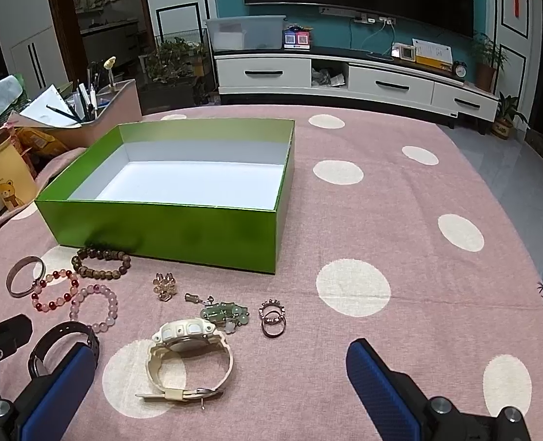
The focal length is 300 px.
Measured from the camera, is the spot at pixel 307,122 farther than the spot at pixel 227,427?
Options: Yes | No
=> Yes
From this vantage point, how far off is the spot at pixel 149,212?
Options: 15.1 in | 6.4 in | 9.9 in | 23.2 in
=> 9.9 in
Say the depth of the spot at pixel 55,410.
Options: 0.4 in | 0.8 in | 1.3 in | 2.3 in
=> 2.3 in
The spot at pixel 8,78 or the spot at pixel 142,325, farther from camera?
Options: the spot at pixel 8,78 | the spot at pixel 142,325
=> the spot at pixel 8,78
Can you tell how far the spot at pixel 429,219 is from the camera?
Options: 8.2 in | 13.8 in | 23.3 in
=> 13.8 in
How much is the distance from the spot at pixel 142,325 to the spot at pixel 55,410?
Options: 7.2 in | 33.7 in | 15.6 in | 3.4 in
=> 7.2 in
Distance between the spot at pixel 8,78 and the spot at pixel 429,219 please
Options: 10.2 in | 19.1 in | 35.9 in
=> 35.9 in
